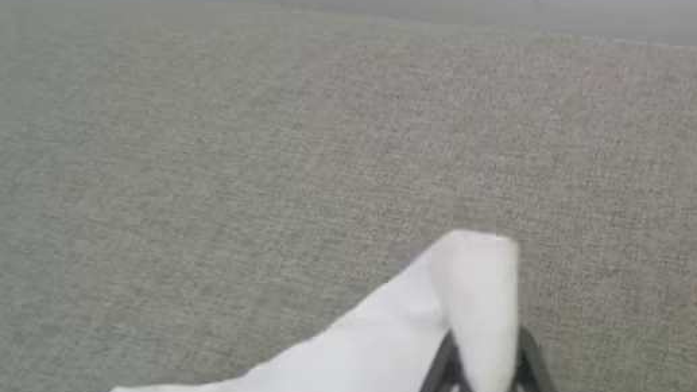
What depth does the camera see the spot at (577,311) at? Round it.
~0.15 meters

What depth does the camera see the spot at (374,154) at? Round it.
~0.20 meters

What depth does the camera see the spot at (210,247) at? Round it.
~0.20 meters

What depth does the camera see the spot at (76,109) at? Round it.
~0.27 meters

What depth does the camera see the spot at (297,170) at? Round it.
~0.21 meters

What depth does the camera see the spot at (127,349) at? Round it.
~0.19 meters

